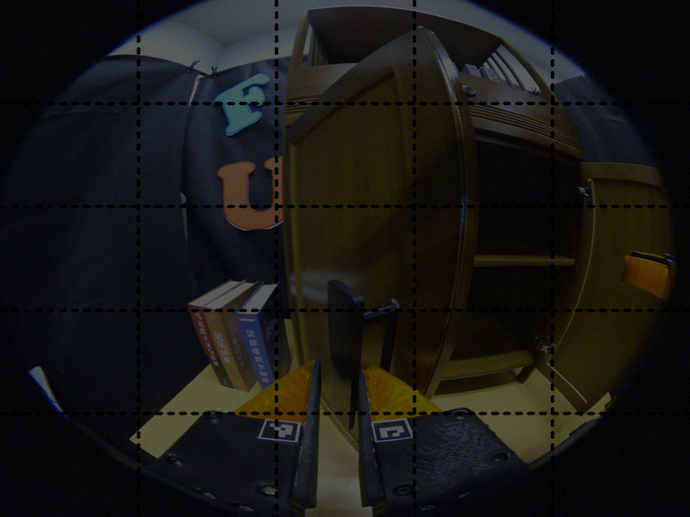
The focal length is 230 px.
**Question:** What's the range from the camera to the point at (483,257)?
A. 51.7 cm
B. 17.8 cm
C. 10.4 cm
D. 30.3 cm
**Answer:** D.

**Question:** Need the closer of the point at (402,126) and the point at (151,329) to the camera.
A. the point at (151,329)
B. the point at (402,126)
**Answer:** B.

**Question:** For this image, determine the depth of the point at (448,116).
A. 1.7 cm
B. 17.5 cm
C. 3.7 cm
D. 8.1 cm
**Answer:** D.

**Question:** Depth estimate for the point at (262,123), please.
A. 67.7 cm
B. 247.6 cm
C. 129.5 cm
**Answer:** A.

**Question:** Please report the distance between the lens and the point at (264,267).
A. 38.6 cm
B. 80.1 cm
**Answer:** B.

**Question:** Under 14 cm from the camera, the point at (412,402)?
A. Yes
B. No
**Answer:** A.

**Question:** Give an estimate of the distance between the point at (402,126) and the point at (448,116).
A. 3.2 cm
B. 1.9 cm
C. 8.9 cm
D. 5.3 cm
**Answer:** A.

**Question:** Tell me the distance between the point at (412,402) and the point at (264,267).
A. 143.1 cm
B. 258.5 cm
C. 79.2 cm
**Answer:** C.

